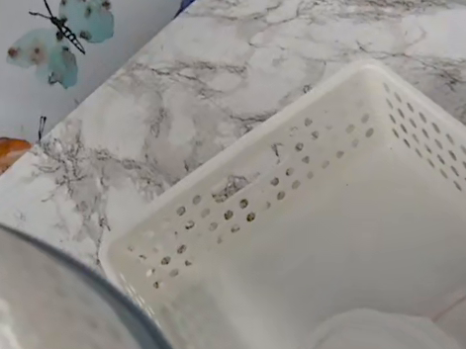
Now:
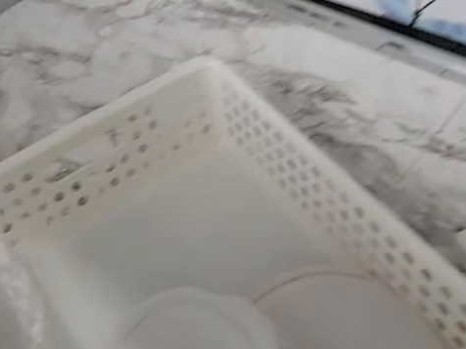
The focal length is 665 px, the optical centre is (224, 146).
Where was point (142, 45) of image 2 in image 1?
[296, 49]
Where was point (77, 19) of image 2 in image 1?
[229, 29]
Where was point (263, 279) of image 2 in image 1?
[445, 290]
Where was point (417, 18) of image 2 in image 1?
out of view
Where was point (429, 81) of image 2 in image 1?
out of view
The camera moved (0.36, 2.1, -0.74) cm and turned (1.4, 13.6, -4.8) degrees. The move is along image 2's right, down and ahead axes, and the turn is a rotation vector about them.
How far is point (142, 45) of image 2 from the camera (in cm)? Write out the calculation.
In image 1: (296, 49)
Lens distortion: small, but non-square pixels can throw off triangulation
Estimated depth ≈ 70.3 cm
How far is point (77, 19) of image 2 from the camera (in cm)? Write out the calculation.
In image 1: (229, 29)
Lens distortion: small, but non-square pixels can throw off triangulation
Estimated depth ≈ 75.0 cm
